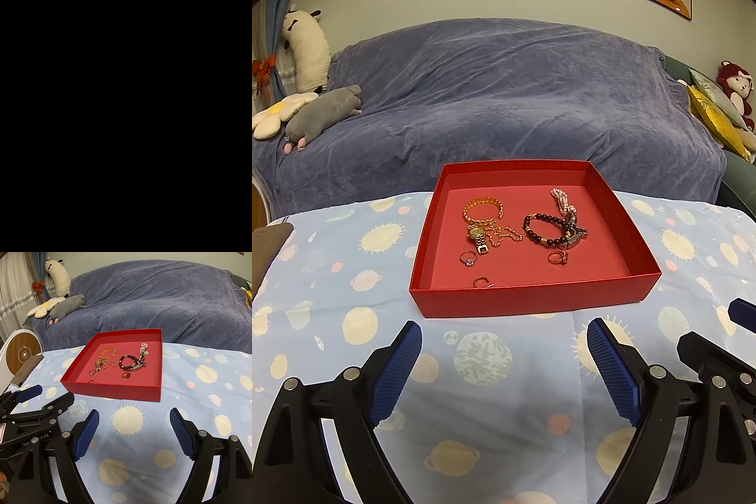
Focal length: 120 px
The straight-line distance between the red tray at (x=114, y=390) and point (x=158, y=353) is 18.6 cm.
Along the depth axis, point (x=158, y=353) lies beyond point (x=157, y=400) by 10.9 cm.
In this photo, of point (x=56, y=358) and the red tray at (x=114, y=390), the more distant one is point (x=56, y=358).
Relative to the camera, point (x=107, y=469) sits at a depth of 15.9 cm.
The distance between the lens and point (x=111, y=301) is 99.6 cm.
As for point (x=44, y=308) and point (x=233, y=405), the farther away is point (x=44, y=308).
